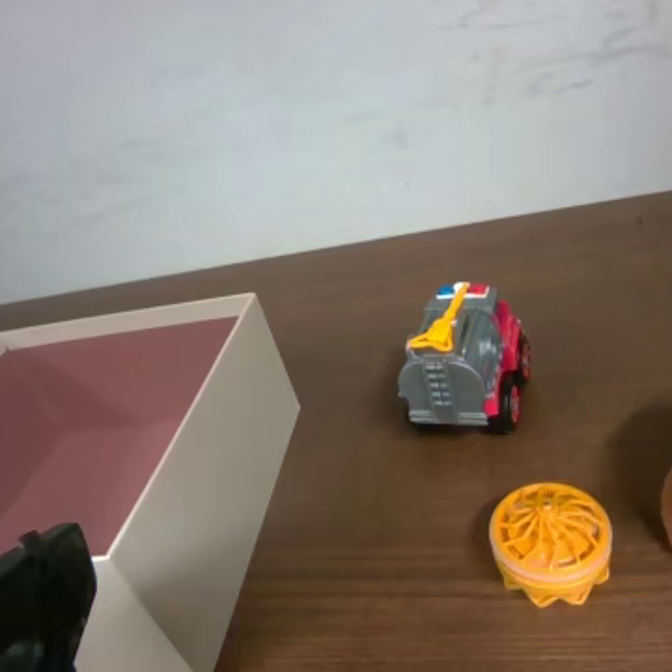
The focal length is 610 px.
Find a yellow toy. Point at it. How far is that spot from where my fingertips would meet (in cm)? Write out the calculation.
Where the fingertips would meet: at (381, 556), depth ≈ 9.5 cm
Yellow toy: at (551, 529), depth ≈ 26.2 cm
Forward = object depth − fingertip depth = 26.2 − 9.5 = 16.7 cm
Right of the fingertips ≈ 7.3 cm
Down from the fingertips ≈ 5.0 cm
Total distance = √(forward² + right² + down²) = √(16.7² + 7.3² + 5.0²) = 18.9 cm
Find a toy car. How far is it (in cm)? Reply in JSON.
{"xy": [465, 372], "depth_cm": 31.3}
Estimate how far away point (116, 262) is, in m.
0.685
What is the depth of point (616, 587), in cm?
26.1
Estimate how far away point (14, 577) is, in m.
0.077
